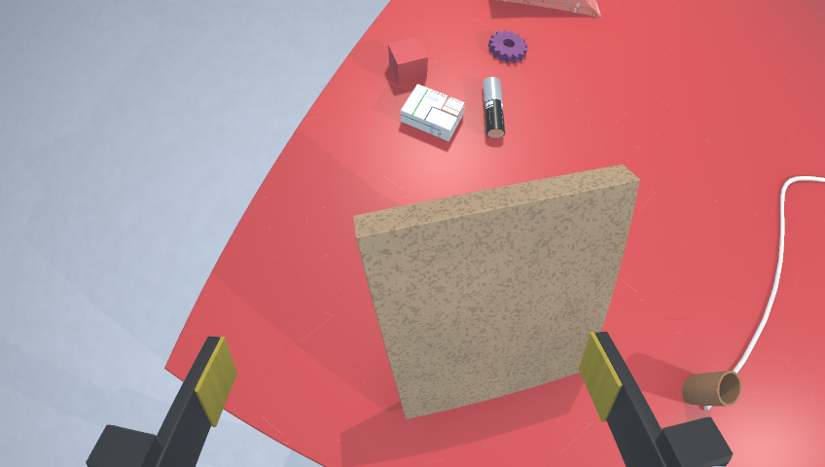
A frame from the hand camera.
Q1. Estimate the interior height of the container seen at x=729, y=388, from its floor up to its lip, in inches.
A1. 2.1

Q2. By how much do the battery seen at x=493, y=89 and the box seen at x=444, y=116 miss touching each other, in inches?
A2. 0.8

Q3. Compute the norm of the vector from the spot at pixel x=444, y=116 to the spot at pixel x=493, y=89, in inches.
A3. 2.5

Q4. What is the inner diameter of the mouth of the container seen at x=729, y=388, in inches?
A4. 1.0

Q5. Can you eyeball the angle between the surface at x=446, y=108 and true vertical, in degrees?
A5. 90

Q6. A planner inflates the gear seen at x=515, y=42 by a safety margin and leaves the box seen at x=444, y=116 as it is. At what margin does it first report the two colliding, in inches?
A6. 3.5

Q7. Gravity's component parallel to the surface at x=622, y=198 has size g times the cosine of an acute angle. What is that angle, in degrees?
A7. 35

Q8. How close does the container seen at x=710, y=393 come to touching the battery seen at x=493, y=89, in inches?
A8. 11.7

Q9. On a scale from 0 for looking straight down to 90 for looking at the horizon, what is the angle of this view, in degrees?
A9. 19

